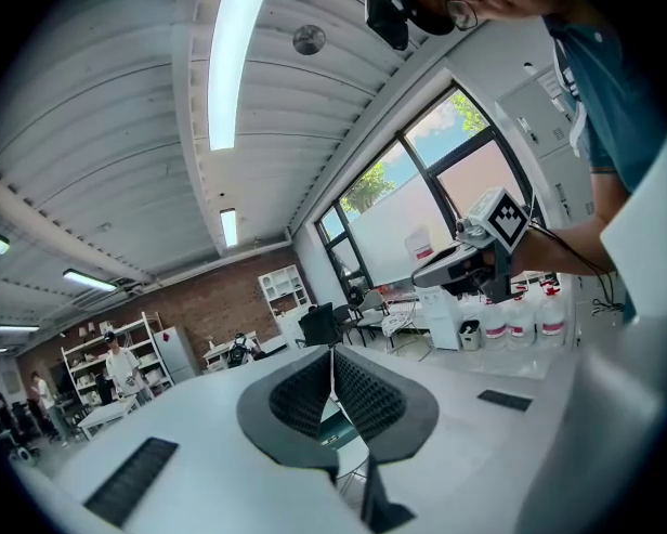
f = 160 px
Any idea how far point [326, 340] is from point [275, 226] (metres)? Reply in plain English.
Roughly 4.82 m in a straight line.
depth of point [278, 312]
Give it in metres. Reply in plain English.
Looks like 6.22 m.
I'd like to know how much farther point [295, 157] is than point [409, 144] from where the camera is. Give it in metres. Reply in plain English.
Estimated 0.42 m.
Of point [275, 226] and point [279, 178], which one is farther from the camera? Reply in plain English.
Point [275, 226], I'd say.
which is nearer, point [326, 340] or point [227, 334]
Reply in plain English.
Point [326, 340] is nearer.
